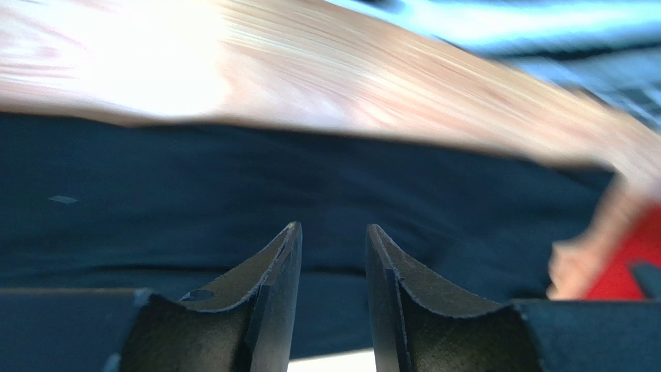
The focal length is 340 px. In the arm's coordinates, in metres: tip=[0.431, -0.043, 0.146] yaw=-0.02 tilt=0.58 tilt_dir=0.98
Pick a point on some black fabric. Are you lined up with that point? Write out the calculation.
Black fabric: at (141, 207)
Where the gripper would land: (277, 150)
Gap right in the picture ~ -0.104 m
Gap up in the picture ~ -0.036 m
Picture right, in the arm's axes = (cos(yaw), sin(yaw)) = (cos(-0.02), sin(-0.02)) = (1.000, -0.020)
Picture up, in the arm's axes = (-sin(yaw), cos(yaw)) = (0.020, 1.000)
Move = gap right * picture right + gap up * picture up = -0.104 * (1.000, -0.020) + (-0.036) * (0.020, 1.000) = (-0.105, -0.034) m
New position = tip + move = (0.431, -0.043) + (-0.105, -0.034) = (0.326, -0.077) m
Length of the move = sqrt((-0.105)**2 + (-0.034)**2) = 0.110 m
Lined up (within 0.02 m)? 0.110 >= 0.02, so no
